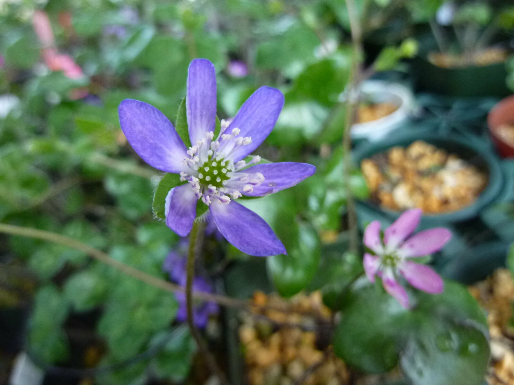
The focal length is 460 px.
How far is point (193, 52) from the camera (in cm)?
18.1
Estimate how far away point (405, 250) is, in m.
0.133
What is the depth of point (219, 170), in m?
0.116
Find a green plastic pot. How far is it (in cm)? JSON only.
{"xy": [452, 147], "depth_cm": 27.0}
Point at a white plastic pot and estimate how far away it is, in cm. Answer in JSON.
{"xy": [391, 119], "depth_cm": 31.2}
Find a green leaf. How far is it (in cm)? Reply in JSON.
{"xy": [370, 331], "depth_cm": 13.5}
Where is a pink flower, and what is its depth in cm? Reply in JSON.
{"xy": [402, 254], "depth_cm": 13.2}
